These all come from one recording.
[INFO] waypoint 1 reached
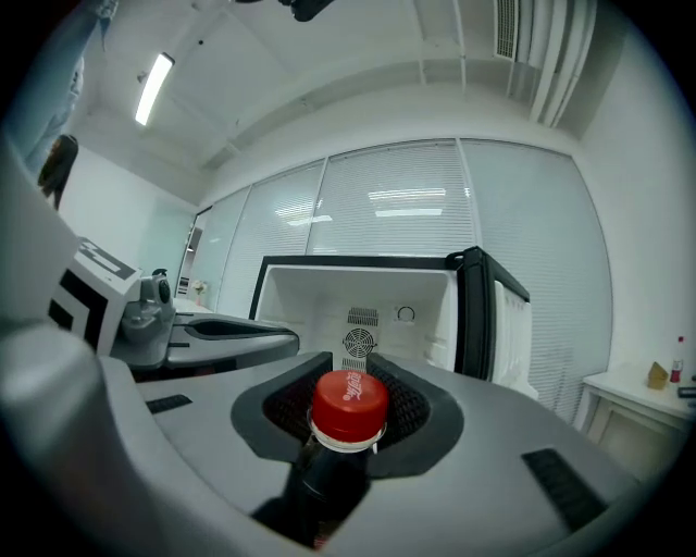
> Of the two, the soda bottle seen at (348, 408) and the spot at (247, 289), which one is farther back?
The spot at (247, 289).
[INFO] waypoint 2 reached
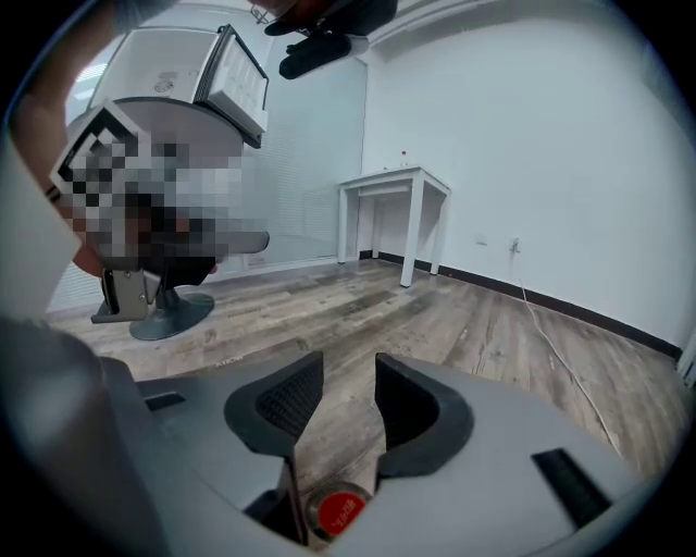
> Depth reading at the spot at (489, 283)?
Roughly 1075 mm.
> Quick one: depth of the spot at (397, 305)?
Roughly 803 mm.
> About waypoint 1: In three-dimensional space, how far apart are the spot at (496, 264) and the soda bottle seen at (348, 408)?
Roughly 287 mm.
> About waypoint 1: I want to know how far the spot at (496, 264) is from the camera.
Roughly 211 mm.
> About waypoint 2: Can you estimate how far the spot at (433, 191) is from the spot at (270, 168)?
Roughly 1249 mm.
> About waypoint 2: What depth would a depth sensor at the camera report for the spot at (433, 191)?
Roughly 1139 mm.
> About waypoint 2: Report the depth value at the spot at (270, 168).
Roughly 1018 mm.
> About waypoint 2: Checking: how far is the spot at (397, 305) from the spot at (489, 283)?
Roughly 918 mm.
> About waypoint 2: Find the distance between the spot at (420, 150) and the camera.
Roughly 1282 mm.
